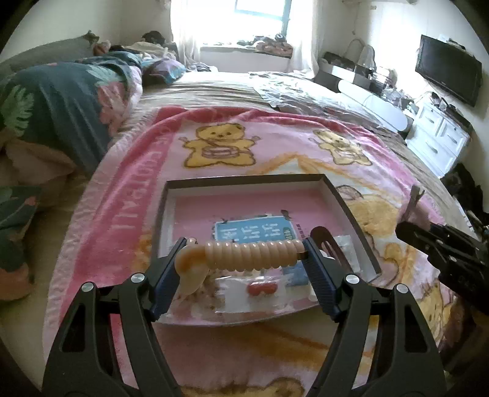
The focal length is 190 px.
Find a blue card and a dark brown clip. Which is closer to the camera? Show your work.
Blue card: pixel (254, 229), depth ≈ 28.8 cm
Dark brown clip: pixel (324, 238), depth ≈ 25.8 cm
Compare the depths: 25.8 < 28.8
Answer: dark brown clip
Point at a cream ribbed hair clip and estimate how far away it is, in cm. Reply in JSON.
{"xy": [251, 256], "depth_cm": 10.2}
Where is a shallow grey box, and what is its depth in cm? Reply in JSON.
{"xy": [244, 179], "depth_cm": 33.3}
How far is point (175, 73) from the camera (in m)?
1.020
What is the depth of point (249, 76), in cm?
127.9
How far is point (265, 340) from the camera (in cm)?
17.1
